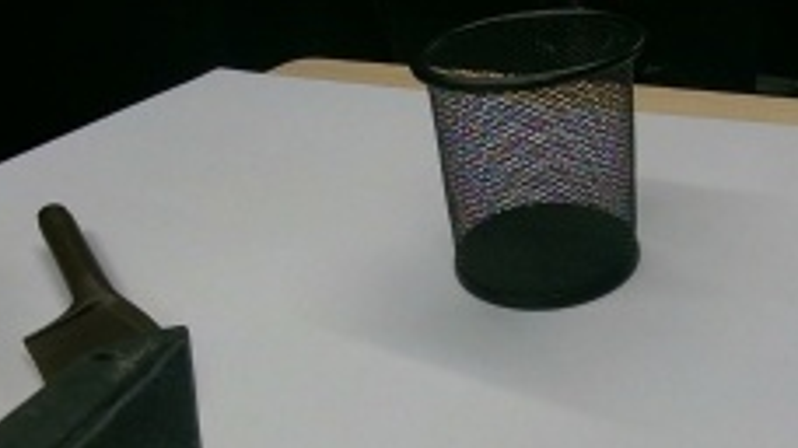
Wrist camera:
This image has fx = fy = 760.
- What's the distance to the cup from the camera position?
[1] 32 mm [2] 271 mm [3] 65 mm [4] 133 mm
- 2
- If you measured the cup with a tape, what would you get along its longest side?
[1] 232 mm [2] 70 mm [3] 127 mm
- 3
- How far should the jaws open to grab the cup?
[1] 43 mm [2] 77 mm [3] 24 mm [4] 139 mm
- 2
